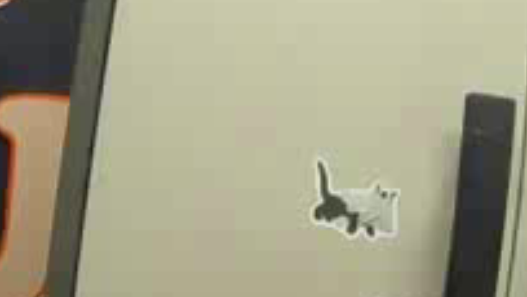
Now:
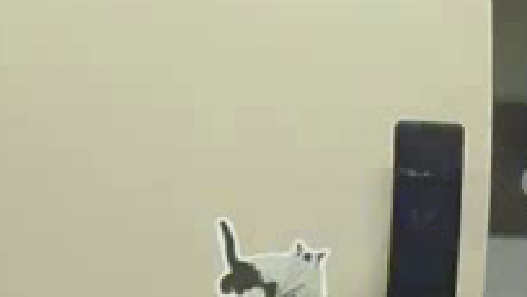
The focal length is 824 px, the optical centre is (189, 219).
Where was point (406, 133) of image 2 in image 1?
[475, 106]
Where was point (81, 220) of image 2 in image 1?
[198, 158]
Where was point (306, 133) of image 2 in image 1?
[386, 102]
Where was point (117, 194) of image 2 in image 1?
[231, 139]
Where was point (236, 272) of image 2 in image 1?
[323, 209]
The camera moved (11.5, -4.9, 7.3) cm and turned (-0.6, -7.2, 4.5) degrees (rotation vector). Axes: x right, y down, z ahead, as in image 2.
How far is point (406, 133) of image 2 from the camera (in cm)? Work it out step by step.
Same point in image 1: (475, 106)
Lens distortion: too large to triangulate
Depth ≈ 34.3 cm
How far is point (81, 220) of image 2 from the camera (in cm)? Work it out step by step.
Same point in image 1: (198, 158)
Lens distortion: too large to triangulate
Depth ≈ 40.3 cm
